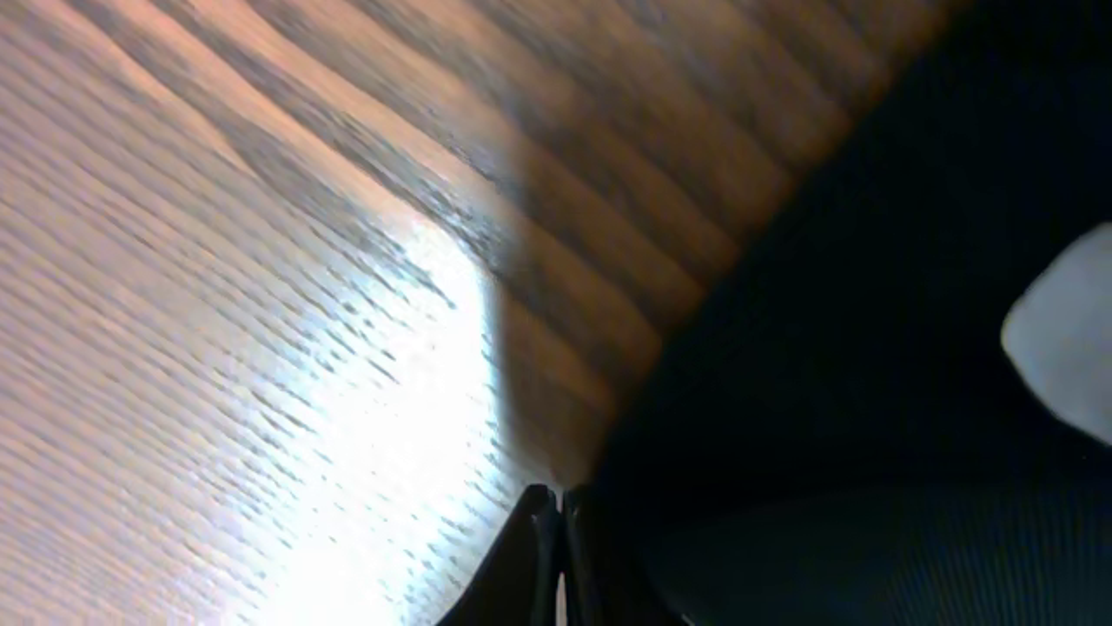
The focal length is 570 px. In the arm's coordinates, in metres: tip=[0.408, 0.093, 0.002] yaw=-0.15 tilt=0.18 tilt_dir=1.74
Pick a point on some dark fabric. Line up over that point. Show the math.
Dark fabric: pixel (869, 348)
Spot straight below the gripper: (557, 479)
Offset right in the picture ≈ 0.049 m
Offset up in the picture ≈ 0.030 m
Picture right, in the arm's axes = (cos(yaw), sin(yaw)) = (cos(-0.15), sin(-0.15)) = (0.989, -0.149)
Picture up, in the arm's axes = (-sin(yaw), cos(yaw)) = (0.149, 0.989)
Move = offset right · picture right + offset up · picture up = 0.049 · (0.989, -0.149) + 0.030 · (0.149, 0.989) = (0.053, 0.022) m
Target = tip + move = (0.408, 0.093) + (0.053, 0.022) = (0.461, 0.115) m
Length of the move = √(0.053² + 0.022²) = 0.057 m
Lined up before moving (within 0.02 m)? 0.057 ≥ 0.02, so no
